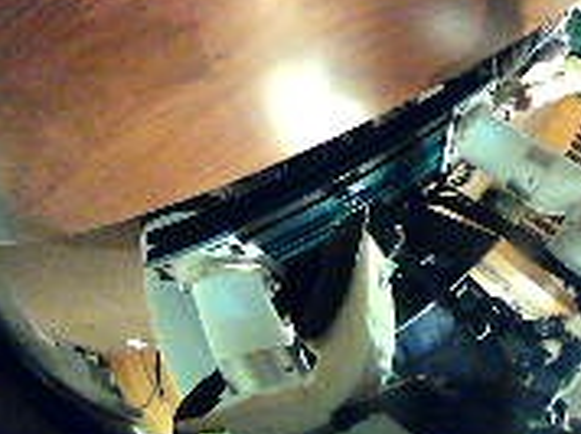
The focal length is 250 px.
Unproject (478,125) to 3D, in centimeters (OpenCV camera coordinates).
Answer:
(29.9, -11.3, 31.4)

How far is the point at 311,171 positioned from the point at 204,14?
24.6 cm

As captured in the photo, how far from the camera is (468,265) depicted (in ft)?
1.222

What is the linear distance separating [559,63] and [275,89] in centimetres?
110.9

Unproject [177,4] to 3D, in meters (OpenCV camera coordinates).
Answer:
(-0.056, -0.078, 0.077)

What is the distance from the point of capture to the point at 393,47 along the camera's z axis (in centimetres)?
12.5

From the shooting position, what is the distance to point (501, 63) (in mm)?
502

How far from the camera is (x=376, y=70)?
0.446 feet

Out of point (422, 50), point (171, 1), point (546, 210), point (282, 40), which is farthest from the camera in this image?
point (546, 210)

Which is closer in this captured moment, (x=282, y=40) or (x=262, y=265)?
(x=282, y=40)

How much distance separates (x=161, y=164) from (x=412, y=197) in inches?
16.96

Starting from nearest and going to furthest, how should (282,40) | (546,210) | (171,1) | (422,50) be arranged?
(171,1), (282,40), (422,50), (546,210)

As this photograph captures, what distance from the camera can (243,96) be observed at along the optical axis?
12.4 cm

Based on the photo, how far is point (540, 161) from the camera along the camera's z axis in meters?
0.253

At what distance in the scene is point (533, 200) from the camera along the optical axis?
0.280 metres

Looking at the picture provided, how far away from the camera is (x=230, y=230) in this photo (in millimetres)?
310

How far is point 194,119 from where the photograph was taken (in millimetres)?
127

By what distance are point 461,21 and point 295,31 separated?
0.493 ft

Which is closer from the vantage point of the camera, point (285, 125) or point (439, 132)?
point (285, 125)

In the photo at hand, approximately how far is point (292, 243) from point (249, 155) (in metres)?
0.236

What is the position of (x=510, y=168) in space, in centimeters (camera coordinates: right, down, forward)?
(31.9, -3.0, 28.9)

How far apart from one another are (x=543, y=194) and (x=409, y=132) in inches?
8.93

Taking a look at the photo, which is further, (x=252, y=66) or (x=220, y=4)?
(x=252, y=66)
